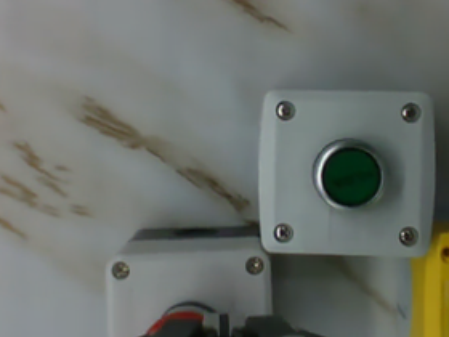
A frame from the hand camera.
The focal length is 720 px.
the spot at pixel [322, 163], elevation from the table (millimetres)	83
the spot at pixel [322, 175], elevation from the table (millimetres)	83
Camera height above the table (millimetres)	374
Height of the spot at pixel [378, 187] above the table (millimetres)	83
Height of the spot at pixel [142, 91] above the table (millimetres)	0
